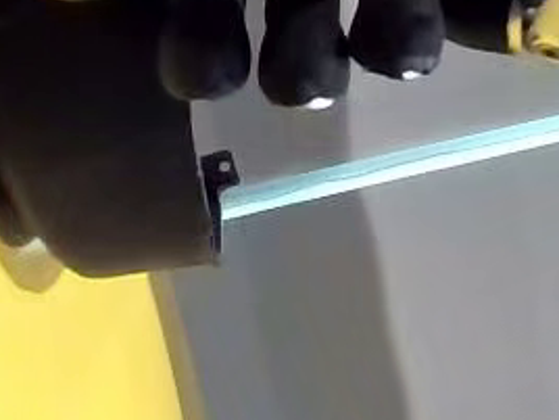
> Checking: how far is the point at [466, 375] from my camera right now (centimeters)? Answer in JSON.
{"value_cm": 81.6}
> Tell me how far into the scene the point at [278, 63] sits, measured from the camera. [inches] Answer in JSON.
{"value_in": 4.3}
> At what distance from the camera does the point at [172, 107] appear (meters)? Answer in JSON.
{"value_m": 0.139}
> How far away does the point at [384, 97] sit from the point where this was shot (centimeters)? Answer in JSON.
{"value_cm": 74.5}
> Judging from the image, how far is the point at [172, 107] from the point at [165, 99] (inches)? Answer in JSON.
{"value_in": 0.1}
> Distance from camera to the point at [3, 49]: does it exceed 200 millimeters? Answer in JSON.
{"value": false}
